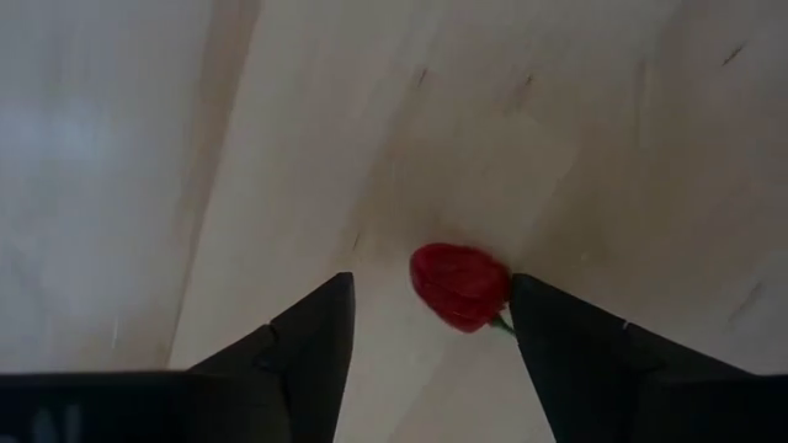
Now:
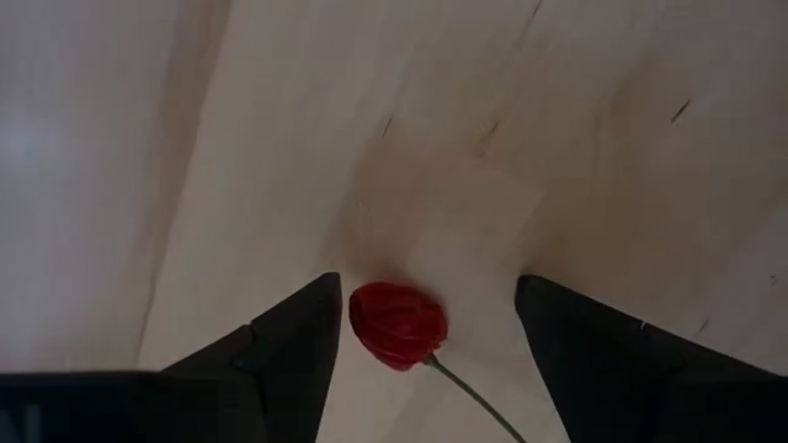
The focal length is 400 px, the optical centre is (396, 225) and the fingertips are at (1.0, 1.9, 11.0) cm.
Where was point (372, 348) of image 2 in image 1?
[436, 307]
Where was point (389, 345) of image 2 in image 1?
[452, 304]
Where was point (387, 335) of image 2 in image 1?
[450, 294]
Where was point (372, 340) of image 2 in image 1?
[435, 300]
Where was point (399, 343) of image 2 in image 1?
[462, 303]
